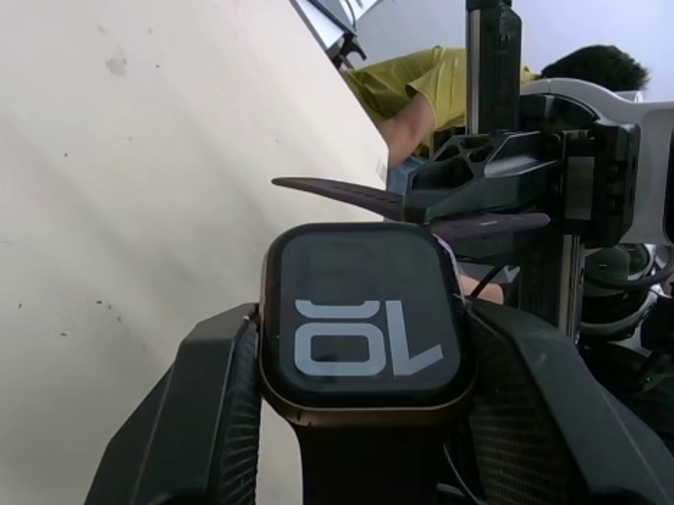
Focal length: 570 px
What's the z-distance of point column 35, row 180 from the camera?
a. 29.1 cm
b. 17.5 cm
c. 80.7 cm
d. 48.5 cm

b. 17.5 cm

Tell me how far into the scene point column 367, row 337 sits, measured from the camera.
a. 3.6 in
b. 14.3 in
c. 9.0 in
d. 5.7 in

a. 3.6 in

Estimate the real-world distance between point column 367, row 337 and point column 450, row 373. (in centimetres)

1.4 cm

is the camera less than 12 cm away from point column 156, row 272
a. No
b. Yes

a. No

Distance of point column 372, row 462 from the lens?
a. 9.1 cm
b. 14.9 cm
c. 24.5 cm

a. 9.1 cm

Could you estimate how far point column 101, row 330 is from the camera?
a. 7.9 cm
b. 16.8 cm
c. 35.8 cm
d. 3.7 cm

b. 16.8 cm

